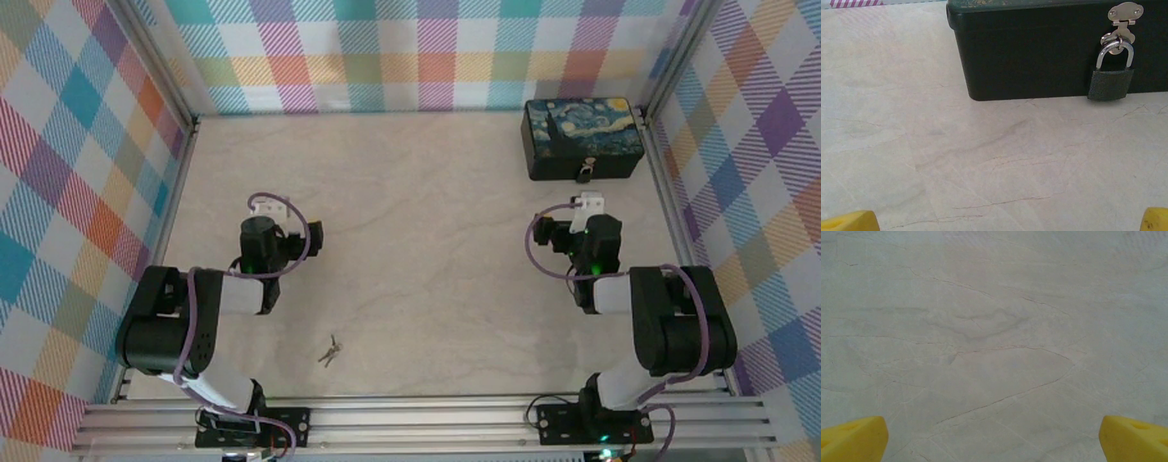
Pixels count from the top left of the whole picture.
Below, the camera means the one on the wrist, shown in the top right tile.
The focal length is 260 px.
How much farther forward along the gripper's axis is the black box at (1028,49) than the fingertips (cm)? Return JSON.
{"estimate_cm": 13.3}
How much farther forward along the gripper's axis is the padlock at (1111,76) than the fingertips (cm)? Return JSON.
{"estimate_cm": 12.9}
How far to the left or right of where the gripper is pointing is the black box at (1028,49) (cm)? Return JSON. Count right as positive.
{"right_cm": 1.5}
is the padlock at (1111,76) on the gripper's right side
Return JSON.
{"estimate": true}
